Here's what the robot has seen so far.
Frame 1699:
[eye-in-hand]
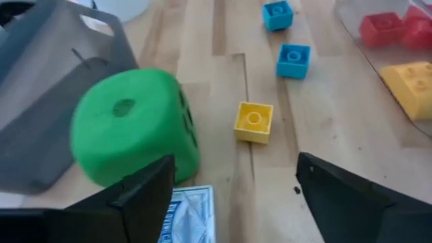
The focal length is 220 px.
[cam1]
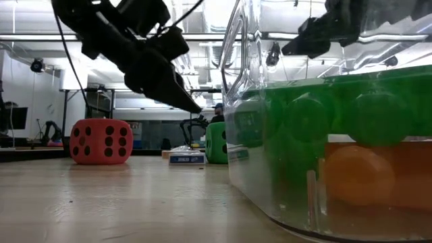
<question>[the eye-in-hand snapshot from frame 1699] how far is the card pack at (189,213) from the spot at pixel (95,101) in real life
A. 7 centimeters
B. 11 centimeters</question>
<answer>B.</answer>
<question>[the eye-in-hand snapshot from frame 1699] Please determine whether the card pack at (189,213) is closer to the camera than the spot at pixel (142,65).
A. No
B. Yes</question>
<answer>B.</answer>
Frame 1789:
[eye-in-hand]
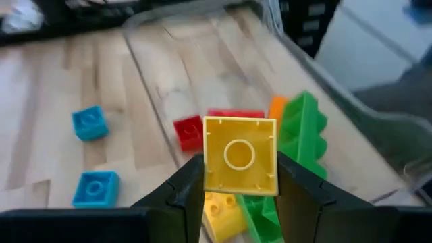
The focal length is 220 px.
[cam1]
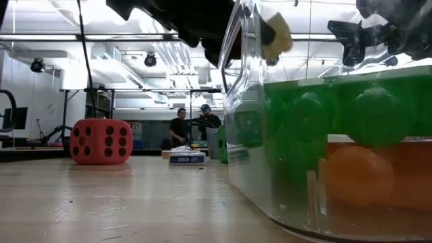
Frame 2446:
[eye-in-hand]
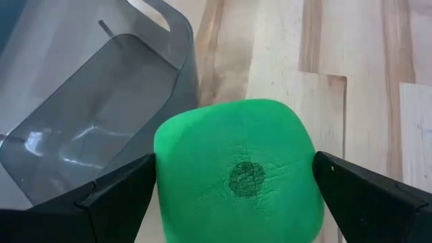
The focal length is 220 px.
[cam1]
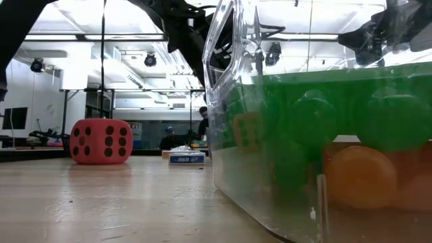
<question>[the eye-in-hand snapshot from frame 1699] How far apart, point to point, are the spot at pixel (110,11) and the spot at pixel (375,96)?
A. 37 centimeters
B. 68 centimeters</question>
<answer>A.</answer>
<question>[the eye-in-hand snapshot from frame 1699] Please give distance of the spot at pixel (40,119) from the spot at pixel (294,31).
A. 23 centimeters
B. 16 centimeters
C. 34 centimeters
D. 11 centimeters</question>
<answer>C.</answer>
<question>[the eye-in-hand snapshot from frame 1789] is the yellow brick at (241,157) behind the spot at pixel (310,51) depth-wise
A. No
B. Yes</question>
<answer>A.</answer>
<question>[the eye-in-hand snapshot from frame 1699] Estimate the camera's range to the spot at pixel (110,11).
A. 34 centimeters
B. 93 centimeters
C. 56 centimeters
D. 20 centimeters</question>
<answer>A.</answer>
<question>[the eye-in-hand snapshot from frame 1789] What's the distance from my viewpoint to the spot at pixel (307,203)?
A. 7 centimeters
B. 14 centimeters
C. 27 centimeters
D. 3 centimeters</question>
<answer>A.</answer>
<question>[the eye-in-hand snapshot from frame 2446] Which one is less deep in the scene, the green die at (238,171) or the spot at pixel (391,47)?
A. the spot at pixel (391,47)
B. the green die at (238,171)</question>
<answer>B.</answer>
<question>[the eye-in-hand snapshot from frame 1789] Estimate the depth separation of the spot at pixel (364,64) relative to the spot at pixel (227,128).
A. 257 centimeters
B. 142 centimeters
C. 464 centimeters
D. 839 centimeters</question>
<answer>B.</answer>
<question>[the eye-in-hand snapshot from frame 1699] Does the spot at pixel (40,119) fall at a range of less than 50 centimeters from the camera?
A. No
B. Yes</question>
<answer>B.</answer>
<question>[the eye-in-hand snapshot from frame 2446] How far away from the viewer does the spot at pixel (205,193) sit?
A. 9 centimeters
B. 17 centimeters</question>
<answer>A.</answer>
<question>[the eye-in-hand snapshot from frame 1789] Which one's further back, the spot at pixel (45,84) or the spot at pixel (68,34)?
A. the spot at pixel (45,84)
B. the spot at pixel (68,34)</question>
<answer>B.</answer>
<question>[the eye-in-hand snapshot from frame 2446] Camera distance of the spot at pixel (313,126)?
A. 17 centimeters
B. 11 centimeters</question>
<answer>A.</answer>
